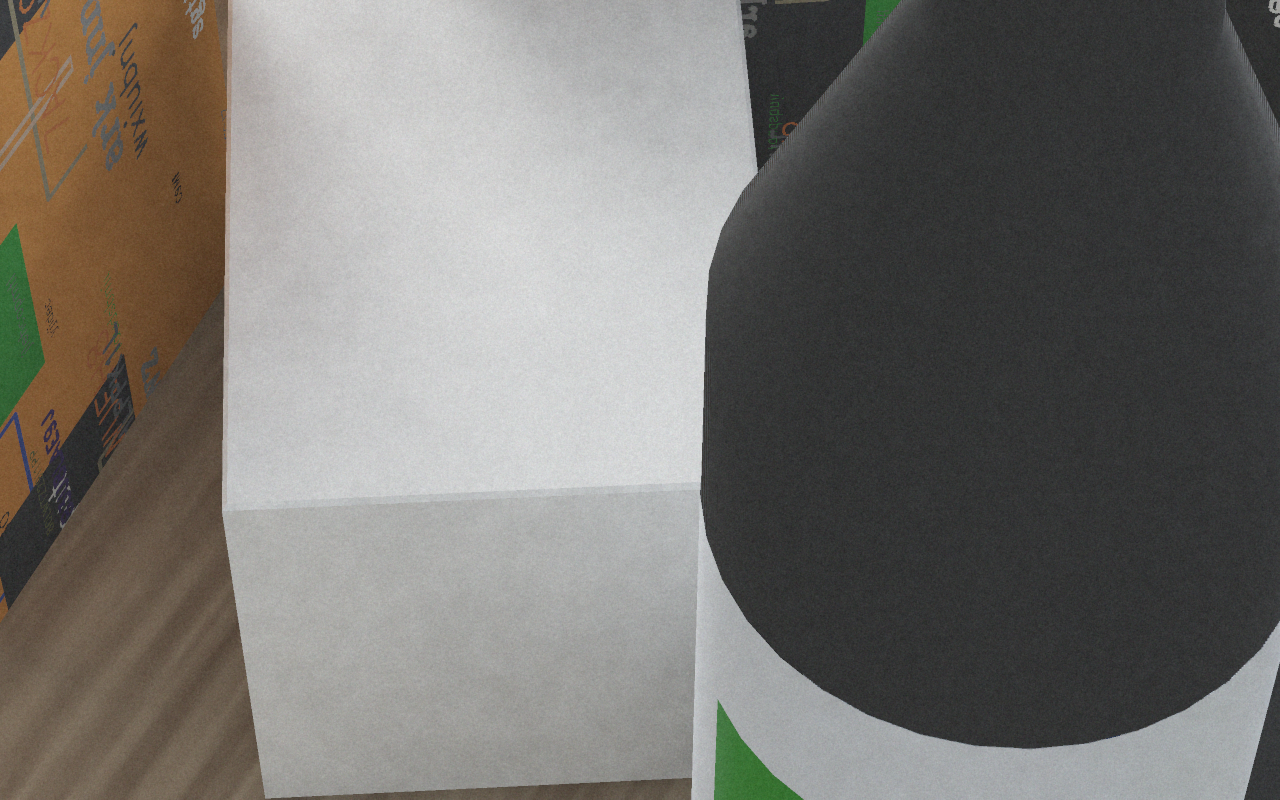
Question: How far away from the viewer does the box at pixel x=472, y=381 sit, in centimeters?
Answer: The range from the camera to the box at pixel x=472, y=381 is 55.4 centimeters.

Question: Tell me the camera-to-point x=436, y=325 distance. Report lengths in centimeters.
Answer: In camera coordinates, point x=436, y=325 has a depth of 56.1 centimeters.

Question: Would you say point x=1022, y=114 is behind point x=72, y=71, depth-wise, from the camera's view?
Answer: No.

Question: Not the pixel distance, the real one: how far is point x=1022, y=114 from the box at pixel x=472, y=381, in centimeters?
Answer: The distance of point x=1022, y=114 from the box at pixel x=472, y=381 is about 18.6 centimeters.

